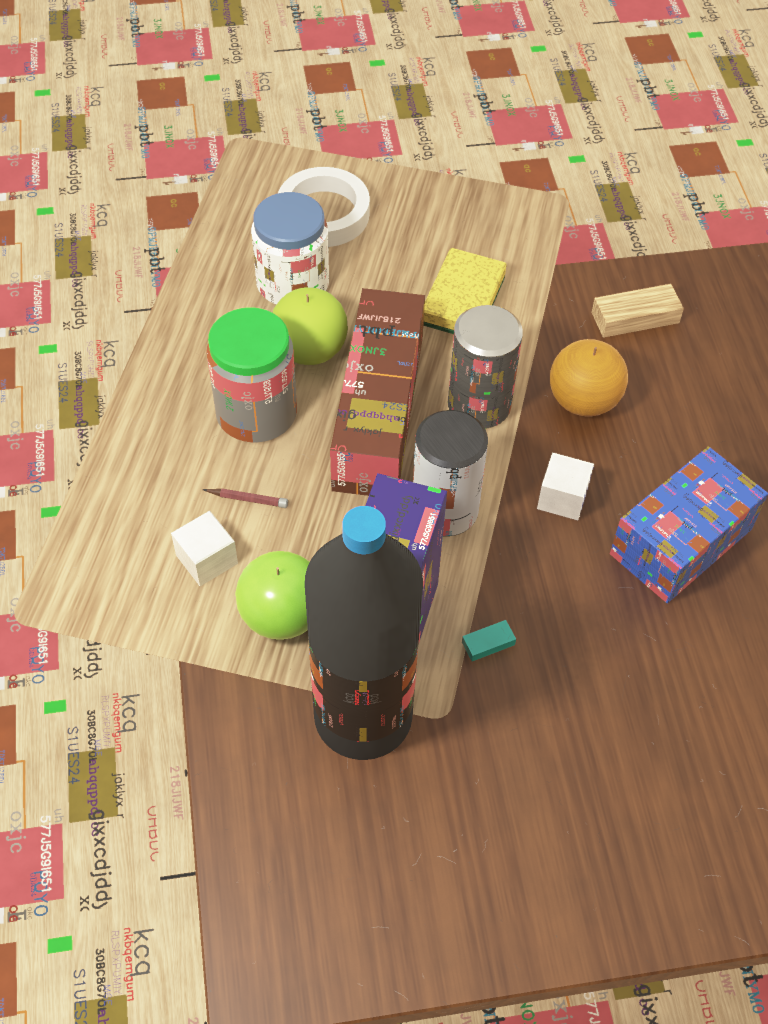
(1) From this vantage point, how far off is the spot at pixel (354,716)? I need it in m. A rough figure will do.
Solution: 1.1
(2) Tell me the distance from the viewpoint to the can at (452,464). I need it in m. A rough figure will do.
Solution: 1.2
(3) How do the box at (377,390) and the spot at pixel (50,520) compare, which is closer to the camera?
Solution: box at (377,390)
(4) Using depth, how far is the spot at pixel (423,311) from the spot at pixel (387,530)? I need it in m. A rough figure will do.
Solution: 0.4
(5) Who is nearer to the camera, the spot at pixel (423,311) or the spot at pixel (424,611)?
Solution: spot at pixel (424,611)
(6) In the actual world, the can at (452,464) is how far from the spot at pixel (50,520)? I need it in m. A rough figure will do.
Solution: 1.1
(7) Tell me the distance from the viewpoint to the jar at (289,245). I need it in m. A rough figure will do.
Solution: 1.3
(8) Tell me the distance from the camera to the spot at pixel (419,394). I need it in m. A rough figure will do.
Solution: 1.4
